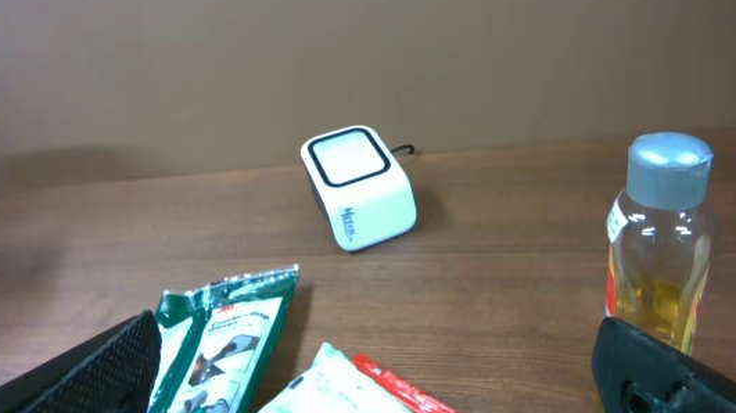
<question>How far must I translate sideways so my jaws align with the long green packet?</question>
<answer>12.7cm to the left.</answer>
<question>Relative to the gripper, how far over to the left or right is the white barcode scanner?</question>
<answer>2.4cm to the left.</answer>
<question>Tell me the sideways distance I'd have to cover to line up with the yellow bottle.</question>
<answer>12.8cm to the right.</answer>
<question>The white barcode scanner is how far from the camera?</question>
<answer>Around 46.1cm.</answer>
